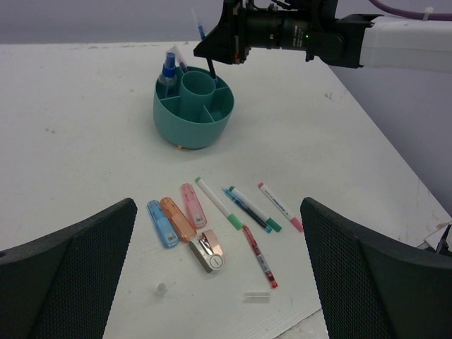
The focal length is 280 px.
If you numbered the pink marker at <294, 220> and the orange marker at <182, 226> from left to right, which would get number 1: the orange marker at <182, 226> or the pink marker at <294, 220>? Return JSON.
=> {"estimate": "the orange marker"}
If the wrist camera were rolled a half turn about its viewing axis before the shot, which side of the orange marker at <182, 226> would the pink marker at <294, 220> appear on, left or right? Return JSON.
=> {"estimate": "left"}
